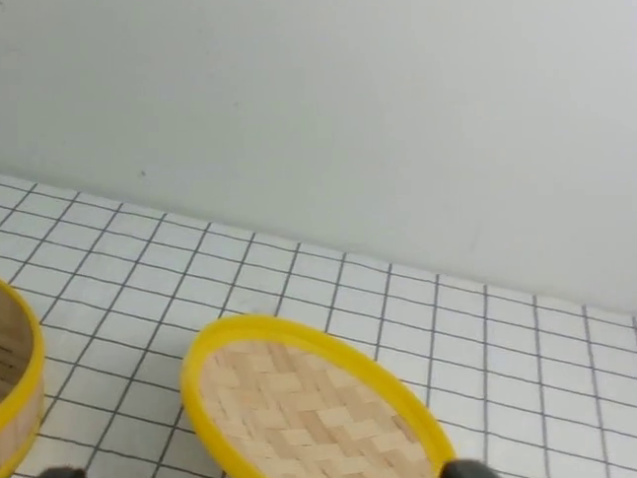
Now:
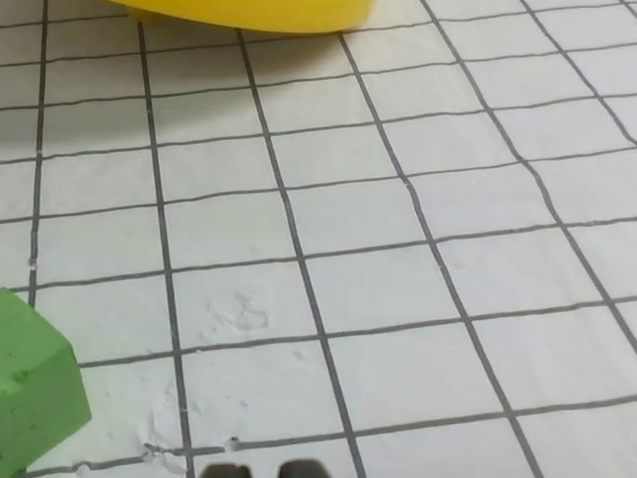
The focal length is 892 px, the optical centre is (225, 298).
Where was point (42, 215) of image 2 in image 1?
out of view
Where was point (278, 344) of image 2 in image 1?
out of view
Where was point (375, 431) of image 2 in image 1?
out of view
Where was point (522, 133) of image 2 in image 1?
out of view
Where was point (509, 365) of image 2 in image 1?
out of view
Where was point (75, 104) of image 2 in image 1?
out of view
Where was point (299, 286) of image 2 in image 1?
out of view
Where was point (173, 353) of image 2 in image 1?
out of view
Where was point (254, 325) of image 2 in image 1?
out of view
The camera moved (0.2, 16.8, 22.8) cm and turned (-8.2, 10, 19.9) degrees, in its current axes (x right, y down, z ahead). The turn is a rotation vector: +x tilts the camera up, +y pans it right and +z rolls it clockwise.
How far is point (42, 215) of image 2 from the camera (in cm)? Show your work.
Same point in image 1: out of view, so can't triangulate
Depth by eye ~ 34.4 cm
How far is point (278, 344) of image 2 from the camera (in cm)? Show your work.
Same point in image 1: out of view, so can't triangulate
Depth by eye ~ 28.9 cm
